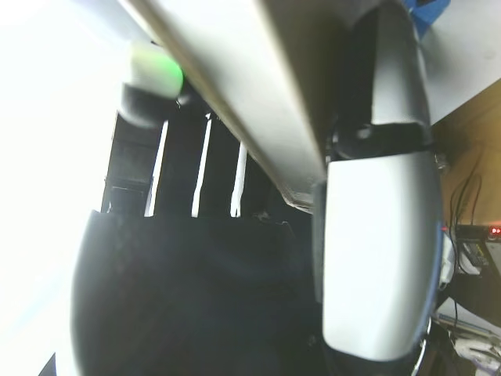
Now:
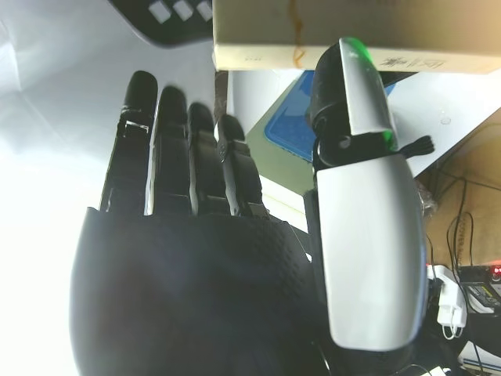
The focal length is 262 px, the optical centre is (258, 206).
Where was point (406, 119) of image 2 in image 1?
[448, 49]
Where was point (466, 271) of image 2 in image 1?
[465, 229]
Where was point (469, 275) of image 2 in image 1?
[467, 232]
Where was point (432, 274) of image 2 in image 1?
hidden
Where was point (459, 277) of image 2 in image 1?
[456, 235]
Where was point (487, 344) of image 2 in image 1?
[467, 303]
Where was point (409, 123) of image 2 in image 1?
[450, 54]
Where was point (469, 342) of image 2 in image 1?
[449, 299]
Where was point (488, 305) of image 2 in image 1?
[477, 265]
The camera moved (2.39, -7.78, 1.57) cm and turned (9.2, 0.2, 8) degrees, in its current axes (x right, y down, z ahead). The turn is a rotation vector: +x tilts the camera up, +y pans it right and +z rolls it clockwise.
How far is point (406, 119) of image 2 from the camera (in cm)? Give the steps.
Match in image 1: (448, 49)
Lens distortion: too large to triangulate
Estimated depth ≈ 41.6 cm
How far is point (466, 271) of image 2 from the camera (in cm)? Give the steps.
Match in image 1: (465, 229)
Lens distortion: too large to triangulate
Estimated depth ≈ 69.6 cm
